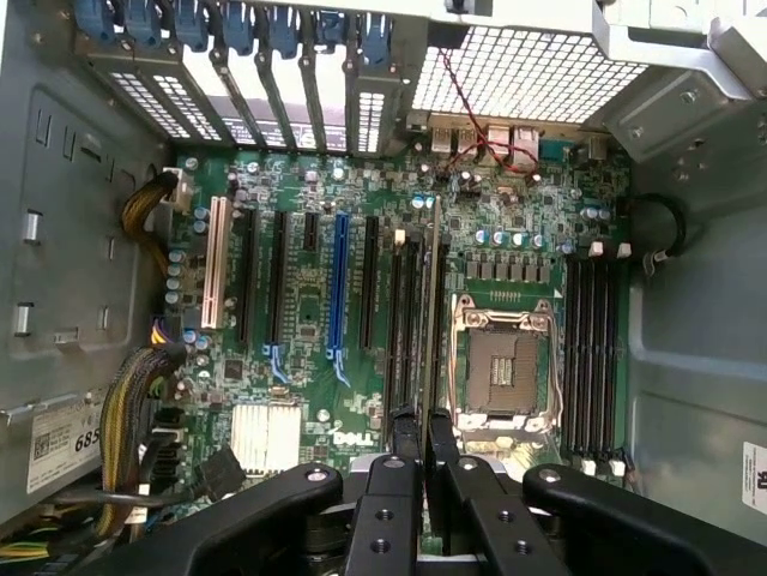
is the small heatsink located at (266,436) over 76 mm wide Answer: no
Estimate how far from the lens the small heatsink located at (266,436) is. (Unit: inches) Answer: approximately 12.0 in
